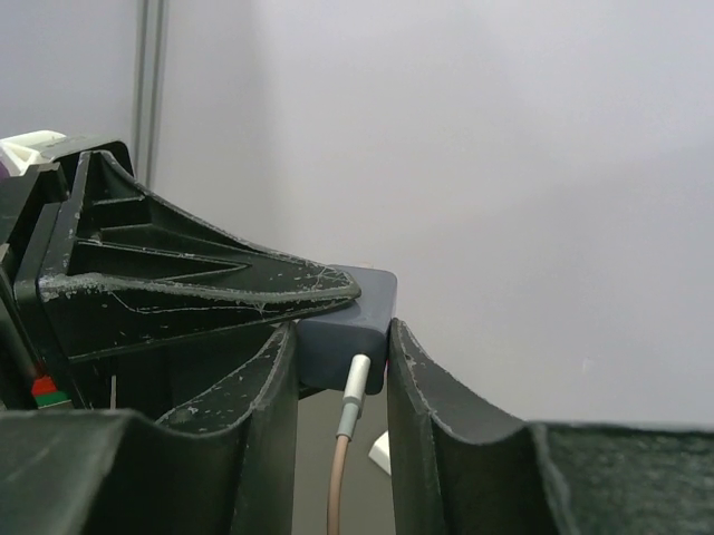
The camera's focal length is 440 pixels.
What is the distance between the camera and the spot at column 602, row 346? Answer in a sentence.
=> I'd say 58.5 cm.
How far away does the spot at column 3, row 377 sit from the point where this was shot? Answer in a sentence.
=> The camera is 10.6 cm from the spot at column 3, row 377.
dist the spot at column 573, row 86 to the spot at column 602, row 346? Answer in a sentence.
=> It comes to 33.6 cm.
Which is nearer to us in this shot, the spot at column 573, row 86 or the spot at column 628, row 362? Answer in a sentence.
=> The spot at column 573, row 86 is nearer.
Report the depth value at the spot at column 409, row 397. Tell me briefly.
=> 8.5 cm, roughly.
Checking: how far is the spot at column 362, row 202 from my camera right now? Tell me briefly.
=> Roughly 64.8 cm from the viewpoint.
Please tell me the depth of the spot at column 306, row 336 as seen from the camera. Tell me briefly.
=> About 13.1 cm.
